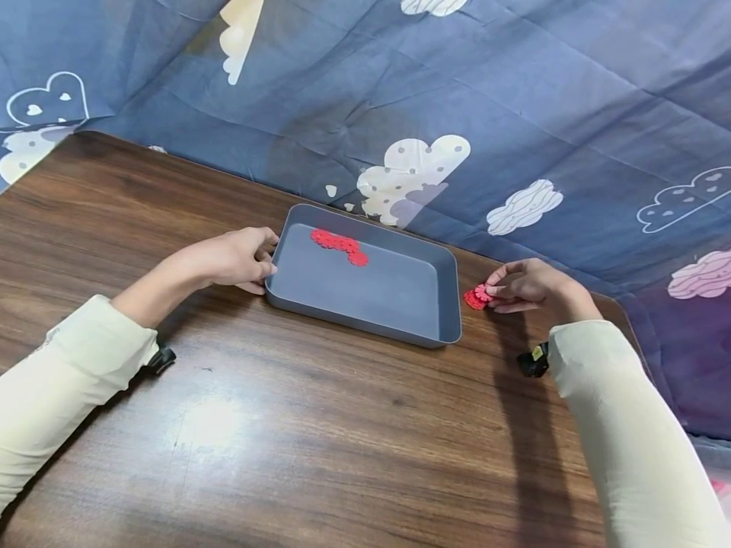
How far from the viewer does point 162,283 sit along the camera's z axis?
29.5cm

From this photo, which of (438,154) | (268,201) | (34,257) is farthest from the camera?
(268,201)

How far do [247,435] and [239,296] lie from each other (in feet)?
0.585

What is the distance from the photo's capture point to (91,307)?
10.83 inches

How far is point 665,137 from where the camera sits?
1.535 ft

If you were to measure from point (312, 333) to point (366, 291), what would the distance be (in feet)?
0.339

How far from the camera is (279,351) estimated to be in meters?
0.424

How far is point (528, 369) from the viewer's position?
462 mm

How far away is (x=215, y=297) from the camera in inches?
17.09

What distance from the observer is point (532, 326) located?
61.2cm

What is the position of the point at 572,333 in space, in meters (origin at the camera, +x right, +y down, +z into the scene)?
(0.218, 0.070, 0.416)

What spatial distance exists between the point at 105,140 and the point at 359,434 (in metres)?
0.593

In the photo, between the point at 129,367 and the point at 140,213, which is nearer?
the point at 129,367

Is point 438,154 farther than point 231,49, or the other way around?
point 438,154

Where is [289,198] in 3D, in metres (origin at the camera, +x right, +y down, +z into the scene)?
(-0.125, -0.139, 0.587)

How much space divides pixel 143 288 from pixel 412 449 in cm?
34.4

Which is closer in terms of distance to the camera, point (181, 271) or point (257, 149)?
point (181, 271)

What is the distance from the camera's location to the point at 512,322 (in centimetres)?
60.7

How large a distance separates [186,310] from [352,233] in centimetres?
28.5

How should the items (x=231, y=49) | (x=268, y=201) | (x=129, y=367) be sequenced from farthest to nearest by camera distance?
(x=268, y=201) > (x=231, y=49) > (x=129, y=367)

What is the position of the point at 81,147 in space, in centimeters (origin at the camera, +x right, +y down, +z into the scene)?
(-42.2, -21.0, 49.1)

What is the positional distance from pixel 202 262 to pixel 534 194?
46.8 centimetres

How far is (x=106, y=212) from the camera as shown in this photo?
0.444m
